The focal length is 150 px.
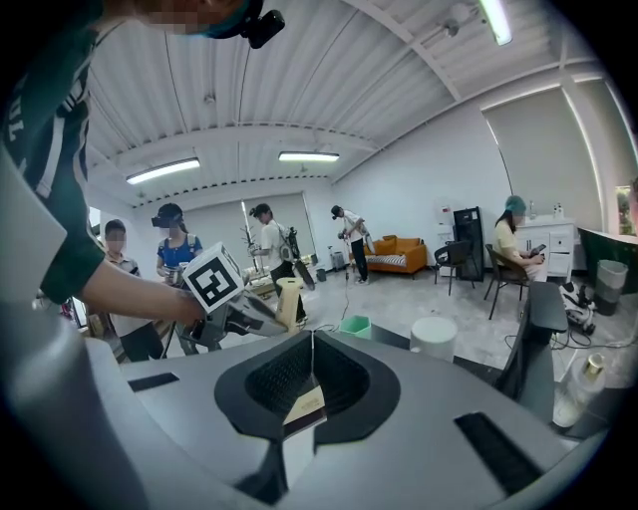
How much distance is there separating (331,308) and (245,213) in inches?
118.20

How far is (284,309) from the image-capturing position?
0.822ft

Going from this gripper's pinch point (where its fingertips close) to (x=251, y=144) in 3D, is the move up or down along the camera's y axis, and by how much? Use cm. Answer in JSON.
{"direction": "up", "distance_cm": 189.7}

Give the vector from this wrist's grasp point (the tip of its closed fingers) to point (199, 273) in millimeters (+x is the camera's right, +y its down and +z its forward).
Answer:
(-144, -29, 60)

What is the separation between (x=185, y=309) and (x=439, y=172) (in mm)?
3192

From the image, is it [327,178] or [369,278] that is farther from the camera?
[327,178]

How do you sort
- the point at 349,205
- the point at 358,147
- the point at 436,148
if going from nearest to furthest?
the point at 436,148 → the point at 358,147 → the point at 349,205

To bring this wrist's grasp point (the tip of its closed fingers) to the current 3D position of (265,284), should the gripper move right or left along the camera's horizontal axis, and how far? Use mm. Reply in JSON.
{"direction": "left", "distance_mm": 1044}

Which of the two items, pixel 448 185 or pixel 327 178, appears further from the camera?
pixel 327 178

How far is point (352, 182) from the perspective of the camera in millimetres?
3638

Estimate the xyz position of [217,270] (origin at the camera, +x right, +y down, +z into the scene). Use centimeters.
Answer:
(-12.9, 2.0, 17.7)

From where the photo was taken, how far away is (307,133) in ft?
6.548

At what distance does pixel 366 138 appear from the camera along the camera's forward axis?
2.471 m

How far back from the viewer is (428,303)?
1.552 m

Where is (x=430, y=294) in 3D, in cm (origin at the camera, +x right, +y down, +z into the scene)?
(154.0, 52.9, 171.8)

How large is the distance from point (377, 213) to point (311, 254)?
2022mm

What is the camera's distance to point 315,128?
6.601 ft

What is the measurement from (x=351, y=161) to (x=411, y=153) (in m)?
1.498

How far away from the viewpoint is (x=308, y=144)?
2269 millimetres

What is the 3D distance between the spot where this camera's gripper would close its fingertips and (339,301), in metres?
2.315

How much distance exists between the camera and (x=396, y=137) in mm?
2175

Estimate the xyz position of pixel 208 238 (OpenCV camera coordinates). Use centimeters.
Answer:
(-257.8, -40.2, 316.9)

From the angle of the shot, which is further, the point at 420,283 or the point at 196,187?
the point at 196,187

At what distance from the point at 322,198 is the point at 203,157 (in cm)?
303.2

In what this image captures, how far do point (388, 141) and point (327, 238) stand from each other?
2764mm

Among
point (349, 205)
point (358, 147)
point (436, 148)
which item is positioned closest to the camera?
point (436, 148)

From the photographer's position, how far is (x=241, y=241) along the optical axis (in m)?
3.495
